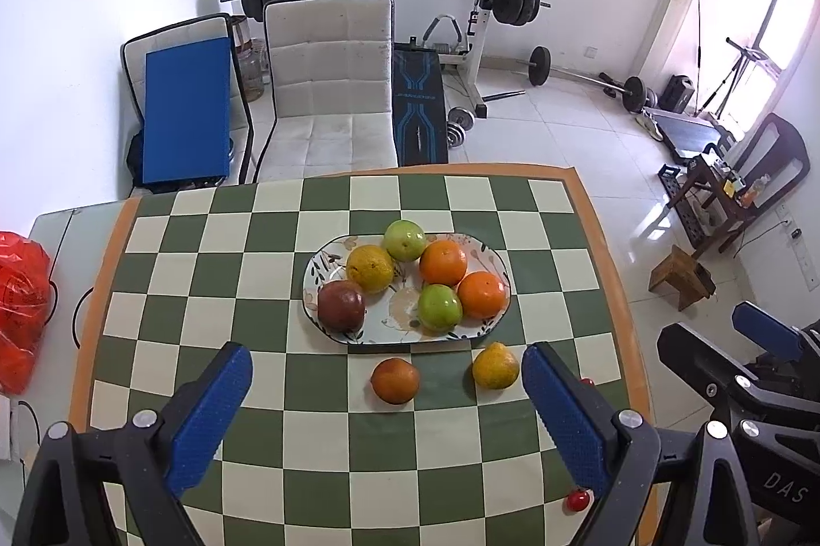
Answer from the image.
Prompt: In a depth map coloured red for near and blue for far, would the yellow-green citrus at pixel column 495, row 365 be bluer than the white chair at pixel column 331, row 85?
A. no
B. yes
Response: A.

Prompt: To move the view from the yellow-green citrus at pixel column 495, row 365 over to the white chair at pixel column 331, row 85, should the camera pan right or left?
A. left
B. right
Response: A.

Prompt: If a laser pointer held at the yellow-green citrus at pixel column 495, row 365 put its dot on the dark red apple at pixel column 341, row 305, in which direction across the image was it shining, left or right?
A. right
B. left
Response: B.

